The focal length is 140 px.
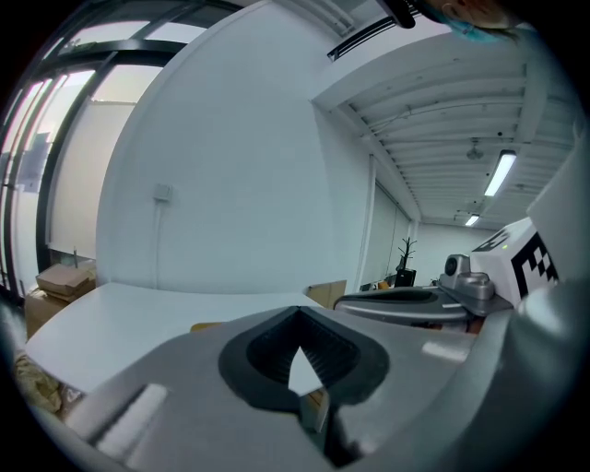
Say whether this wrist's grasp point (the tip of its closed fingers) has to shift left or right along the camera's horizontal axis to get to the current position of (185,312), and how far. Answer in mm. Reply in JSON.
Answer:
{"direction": "left", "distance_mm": 458}

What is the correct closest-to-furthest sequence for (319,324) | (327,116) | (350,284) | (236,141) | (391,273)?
(319,324) → (236,141) → (327,116) → (350,284) → (391,273)

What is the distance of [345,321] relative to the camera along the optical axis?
7.4cm

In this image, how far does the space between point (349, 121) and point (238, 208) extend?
1.400m

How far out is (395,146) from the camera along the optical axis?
1448 mm

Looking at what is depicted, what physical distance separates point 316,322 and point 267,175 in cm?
89.0

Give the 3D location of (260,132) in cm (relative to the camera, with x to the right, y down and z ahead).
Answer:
(-23.3, -67.8, 74.7)

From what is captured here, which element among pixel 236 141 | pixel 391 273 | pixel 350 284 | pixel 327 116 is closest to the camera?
pixel 236 141

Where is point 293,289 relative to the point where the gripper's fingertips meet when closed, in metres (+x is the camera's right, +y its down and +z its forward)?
(-0.033, 0.346, 0.931)

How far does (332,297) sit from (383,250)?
5.614 feet

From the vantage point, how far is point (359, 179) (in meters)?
1.434

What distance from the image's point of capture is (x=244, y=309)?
583 mm

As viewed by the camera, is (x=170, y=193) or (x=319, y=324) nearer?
(x=319, y=324)

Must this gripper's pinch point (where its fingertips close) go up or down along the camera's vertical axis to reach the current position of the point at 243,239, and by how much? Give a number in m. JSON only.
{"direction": "up", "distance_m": 0.045}

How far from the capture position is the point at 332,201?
3.897 ft

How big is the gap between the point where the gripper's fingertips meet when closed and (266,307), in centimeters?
62.3

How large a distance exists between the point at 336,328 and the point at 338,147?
1496mm

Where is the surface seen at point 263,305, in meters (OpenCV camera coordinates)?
(-0.169, 0.342, 0.647)

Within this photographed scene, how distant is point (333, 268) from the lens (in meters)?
1.294

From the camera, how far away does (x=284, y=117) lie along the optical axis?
822 mm

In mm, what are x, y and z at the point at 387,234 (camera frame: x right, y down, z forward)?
(1788, -63, 2446)

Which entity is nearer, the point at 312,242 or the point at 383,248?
the point at 312,242

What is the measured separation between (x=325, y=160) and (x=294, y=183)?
0.414 metres

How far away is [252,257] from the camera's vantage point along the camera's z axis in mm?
827

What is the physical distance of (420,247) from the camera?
132.47 inches

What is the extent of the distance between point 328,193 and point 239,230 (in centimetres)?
80.0
